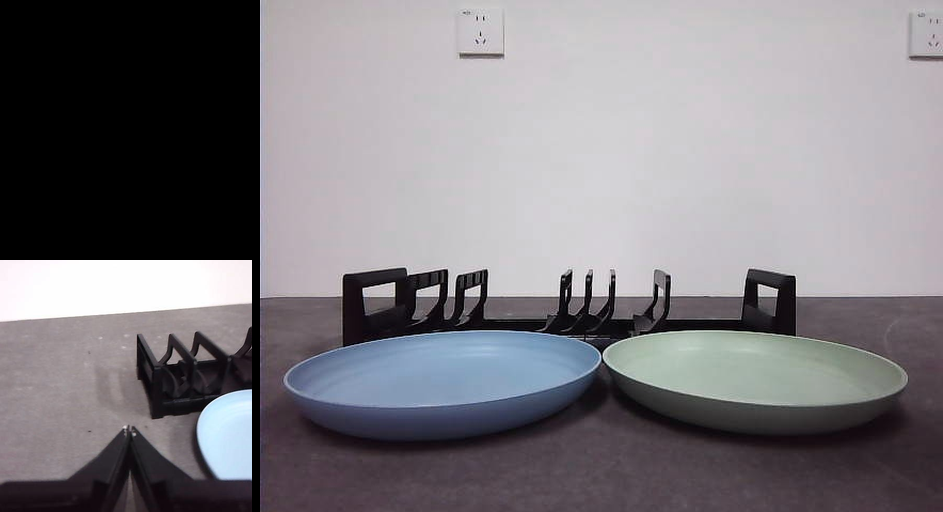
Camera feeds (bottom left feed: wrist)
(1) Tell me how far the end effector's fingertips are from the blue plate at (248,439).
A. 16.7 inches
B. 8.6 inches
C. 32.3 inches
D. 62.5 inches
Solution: B.
